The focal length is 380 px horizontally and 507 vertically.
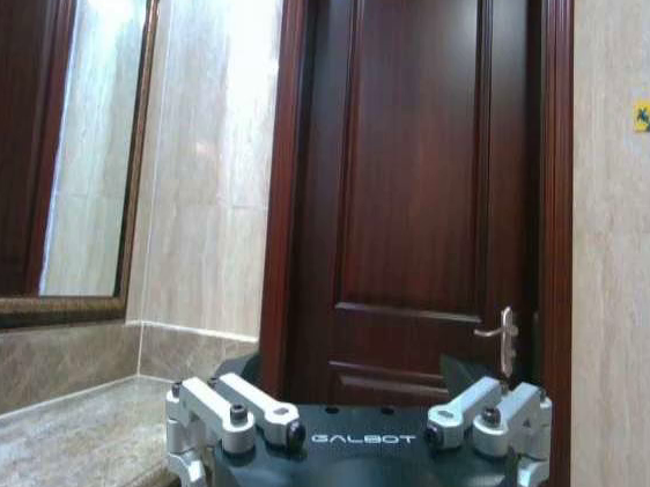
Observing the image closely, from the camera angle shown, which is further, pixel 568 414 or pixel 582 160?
pixel 582 160

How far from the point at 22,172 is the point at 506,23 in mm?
1275

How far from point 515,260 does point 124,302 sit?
110.3 centimetres

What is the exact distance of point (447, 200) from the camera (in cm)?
112.4

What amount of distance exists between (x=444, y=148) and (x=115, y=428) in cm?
99.8

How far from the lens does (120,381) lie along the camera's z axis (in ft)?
3.406

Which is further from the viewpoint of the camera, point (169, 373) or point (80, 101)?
point (80, 101)

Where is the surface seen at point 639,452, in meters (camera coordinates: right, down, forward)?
(0.761, 0.381, 0.896)

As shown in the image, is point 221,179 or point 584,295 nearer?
point 584,295

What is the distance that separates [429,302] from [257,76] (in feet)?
2.405

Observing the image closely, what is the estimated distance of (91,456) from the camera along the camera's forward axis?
0.630 metres

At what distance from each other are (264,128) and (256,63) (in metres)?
0.164

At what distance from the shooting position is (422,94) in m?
1.164

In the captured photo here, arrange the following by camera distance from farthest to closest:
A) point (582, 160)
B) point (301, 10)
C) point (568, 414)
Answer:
point (301, 10), point (582, 160), point (568, 414)

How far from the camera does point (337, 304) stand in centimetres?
114.7

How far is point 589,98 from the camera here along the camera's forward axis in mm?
995

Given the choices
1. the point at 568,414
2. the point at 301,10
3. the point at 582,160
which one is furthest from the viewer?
the point at 301,10

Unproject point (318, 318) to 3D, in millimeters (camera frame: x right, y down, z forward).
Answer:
(-17, 170, 1151)

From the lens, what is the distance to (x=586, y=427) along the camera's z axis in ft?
3.017

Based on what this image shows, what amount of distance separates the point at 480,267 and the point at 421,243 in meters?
0.176

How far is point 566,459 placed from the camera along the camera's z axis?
90.0 cm

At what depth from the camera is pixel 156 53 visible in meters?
1.206

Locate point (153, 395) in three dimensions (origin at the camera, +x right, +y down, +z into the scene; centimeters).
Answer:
(-43.5, 28.8, 96.7)
